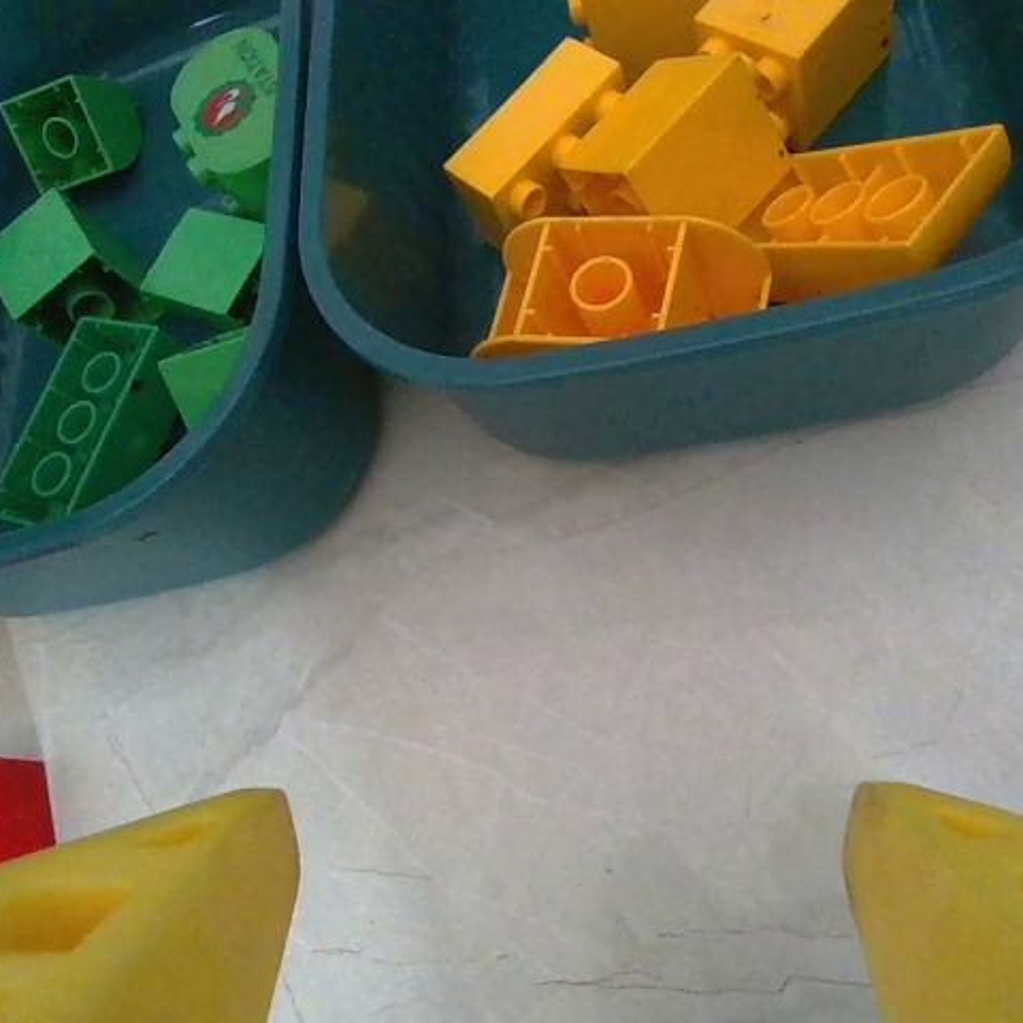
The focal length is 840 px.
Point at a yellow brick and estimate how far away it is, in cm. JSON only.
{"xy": [506, 175], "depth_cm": 20.4}
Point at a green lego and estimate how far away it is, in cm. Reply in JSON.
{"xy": [75, 126], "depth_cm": 28.7}
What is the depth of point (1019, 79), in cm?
18.8
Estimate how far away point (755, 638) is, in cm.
18.3
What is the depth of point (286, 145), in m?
0.183
